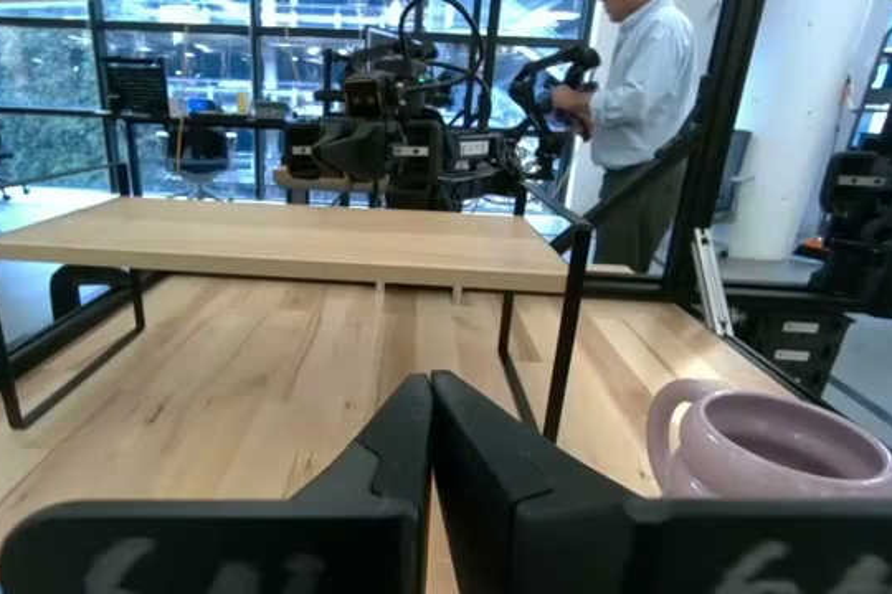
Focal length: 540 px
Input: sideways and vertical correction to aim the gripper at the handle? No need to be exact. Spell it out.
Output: Right seventeen centimetres, down twelve centimetres.
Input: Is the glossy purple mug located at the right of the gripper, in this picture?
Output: Yes.
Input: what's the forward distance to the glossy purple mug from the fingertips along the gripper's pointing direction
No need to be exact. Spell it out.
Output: Fourteen centimetres.
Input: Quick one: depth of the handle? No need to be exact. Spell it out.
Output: Thirty-four centimetres.
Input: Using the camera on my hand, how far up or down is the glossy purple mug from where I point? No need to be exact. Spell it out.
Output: Down eleven centimetres.
